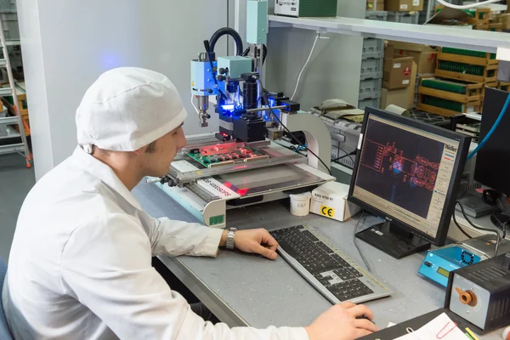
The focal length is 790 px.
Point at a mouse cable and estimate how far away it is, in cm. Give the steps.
Location: (358, 246)
Opposite edges: (361, 211), (369, 272)
Span in the image = sqrt((369 - 361)**2 + (272 - 211)**2) = 62 px
True span ~ 19.8 cm
Distance from the camera = focal length * true span / span in the image = 790 * 19.8 / 62 = 252.3 cm
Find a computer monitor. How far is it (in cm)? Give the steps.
Location: (406, 181)
Opposite edges: (406, 118), (408, 254)
Span in the image = sqrt((408 - 406)**2 + (254 - 118)**2) = 136 px
True span ~ 39.2 cm
Distance from the camera = focal length * true span / span in the image = 790 * 39.2 / 136 = 227.7 cm
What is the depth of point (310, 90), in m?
3.43
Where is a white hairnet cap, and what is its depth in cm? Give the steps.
Location: (128, 110)
Opposite edges: (76, 126), (178, 95)
Span in the image = sqrt((178 - 76)**2 + (126 - 95)**2) = 107 px
True span ~ 26.2 cm
Distance from the camera = focal length * true span / span in the image = 790 * 26.2 / 107 = 193.4 cm
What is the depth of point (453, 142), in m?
2.14
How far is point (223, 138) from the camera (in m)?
2.74
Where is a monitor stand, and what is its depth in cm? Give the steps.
Location: (393, 240)
Opposite edges: (357, 233), (428, 248)
Span in the image = sqrt((428 - 357)**2 + (248 - 233)**2) = 73 px
True span ~ 21.8 cm
Distance from the camera = focal length * true span / span in the image = 790 * 21.8 / 73 = 235.9 cm
